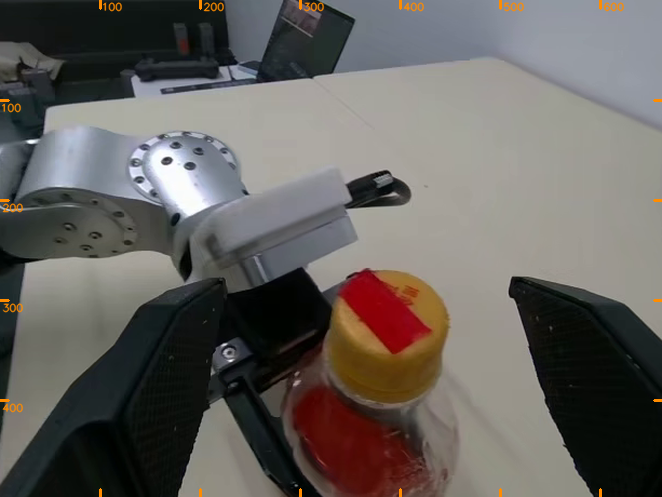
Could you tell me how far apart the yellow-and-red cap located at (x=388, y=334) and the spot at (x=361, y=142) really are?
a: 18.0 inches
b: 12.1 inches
a
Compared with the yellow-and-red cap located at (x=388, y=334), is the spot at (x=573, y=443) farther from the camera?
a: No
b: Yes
a
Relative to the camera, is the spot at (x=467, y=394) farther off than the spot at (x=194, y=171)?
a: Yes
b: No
a
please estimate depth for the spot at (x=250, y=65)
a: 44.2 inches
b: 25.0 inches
a
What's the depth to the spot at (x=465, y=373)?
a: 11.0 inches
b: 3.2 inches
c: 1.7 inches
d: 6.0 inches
a
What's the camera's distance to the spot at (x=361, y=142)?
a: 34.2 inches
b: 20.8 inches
b
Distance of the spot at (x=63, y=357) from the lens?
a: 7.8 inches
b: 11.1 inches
b
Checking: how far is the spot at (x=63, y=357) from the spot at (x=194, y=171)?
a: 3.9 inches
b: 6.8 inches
b
